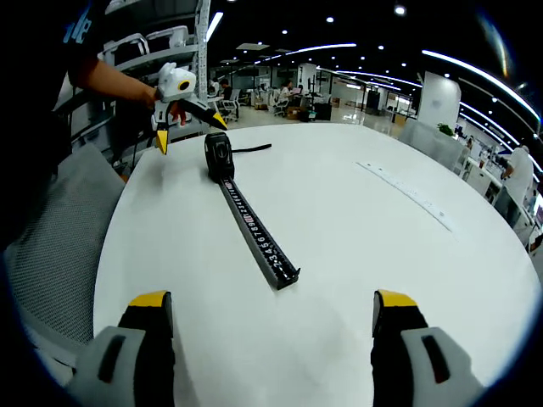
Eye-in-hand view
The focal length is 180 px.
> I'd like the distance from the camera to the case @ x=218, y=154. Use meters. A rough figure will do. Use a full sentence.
The depth of the case @ x=218, y=154 is 0.30 m.
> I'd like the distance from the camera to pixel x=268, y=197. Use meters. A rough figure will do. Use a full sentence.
The depth of pixel x=268, y=197 is 0.29 m.
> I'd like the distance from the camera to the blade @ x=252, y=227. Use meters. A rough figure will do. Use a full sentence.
The depth of the blade @ x=252, y=227 is 0.22 m.
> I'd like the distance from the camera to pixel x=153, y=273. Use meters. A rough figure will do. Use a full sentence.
The depth of pixel x=153, y=273 is 0.17 m.
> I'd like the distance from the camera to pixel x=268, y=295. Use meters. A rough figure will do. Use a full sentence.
The depth of pixel x=268, y=295 is 0.17 m.
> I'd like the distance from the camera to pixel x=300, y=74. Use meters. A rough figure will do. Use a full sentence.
The depth of pixel x=300, y=74 is 4.80 m.
